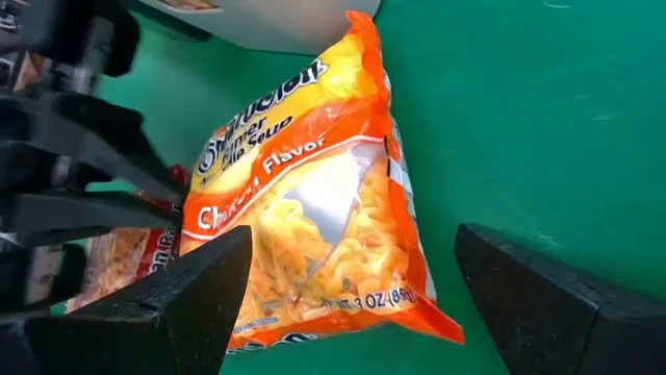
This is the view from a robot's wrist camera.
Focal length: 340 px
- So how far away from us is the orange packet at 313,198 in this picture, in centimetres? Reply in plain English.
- I'd estimate 10.7 cm.
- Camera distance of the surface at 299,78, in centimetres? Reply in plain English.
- Around 13.8 cm.
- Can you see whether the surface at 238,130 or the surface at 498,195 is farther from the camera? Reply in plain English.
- The surface at 238,130 is more distant.
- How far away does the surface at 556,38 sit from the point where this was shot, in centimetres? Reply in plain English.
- Around 10.5 cm.
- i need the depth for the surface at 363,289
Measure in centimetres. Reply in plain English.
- Somewhere near 9.2 cm.
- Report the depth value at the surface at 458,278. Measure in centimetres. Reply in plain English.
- Roughly 11.3 cm.
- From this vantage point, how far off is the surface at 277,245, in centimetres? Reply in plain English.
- Estimated at 11.0 cm.
